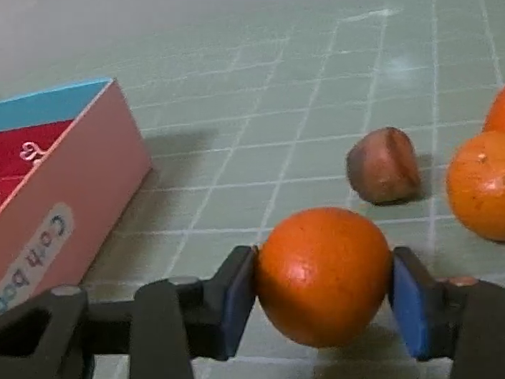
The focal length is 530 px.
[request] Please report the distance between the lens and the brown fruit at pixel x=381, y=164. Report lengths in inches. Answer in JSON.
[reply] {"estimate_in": 8.1}
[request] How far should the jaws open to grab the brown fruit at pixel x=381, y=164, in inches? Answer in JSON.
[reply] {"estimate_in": 1.1}
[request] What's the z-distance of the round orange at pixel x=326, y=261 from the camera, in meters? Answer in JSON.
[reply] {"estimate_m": 0.118}
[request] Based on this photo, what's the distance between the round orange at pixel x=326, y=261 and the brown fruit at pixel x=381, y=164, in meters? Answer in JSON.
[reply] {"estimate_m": 0.092}
